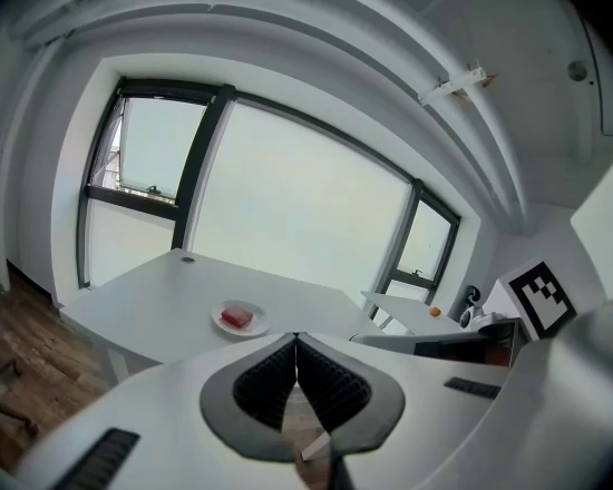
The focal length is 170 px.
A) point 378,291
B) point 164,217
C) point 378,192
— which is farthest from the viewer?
point 378,291

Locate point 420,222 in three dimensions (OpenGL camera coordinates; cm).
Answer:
(110.9, 22.5, -147.3)

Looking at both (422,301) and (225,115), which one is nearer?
(225,115)

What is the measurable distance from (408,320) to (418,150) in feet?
3.527

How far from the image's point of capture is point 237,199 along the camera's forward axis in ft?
3.312

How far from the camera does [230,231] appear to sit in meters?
1.033

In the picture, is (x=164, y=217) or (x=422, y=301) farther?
(x=422, y=301)

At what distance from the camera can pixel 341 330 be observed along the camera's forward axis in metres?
0.492

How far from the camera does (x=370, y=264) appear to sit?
140.1 centimetres

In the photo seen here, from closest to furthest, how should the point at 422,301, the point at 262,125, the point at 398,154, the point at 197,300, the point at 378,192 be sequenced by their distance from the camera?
the point at 197,300 → the point at 262,125 → the point at 398,154 → the point at 378,192 → the point at 422,301

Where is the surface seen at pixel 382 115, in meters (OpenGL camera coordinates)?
(0.465, 0.777, -0.828)

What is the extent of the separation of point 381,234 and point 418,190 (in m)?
0.530

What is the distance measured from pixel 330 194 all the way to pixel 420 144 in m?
0.736

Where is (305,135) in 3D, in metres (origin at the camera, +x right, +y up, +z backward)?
(0.004, 0.759, -1.048)

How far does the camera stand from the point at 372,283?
57.32 inches

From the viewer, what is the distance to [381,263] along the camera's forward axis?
143.7 cm

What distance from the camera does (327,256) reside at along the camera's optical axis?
4.154 feet

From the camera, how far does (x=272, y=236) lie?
1119 mm

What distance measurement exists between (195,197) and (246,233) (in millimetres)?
396

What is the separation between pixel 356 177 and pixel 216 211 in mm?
1018

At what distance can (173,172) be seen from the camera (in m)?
0.958

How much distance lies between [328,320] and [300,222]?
0.756 m

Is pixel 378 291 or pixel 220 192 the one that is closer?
pixel 220 192
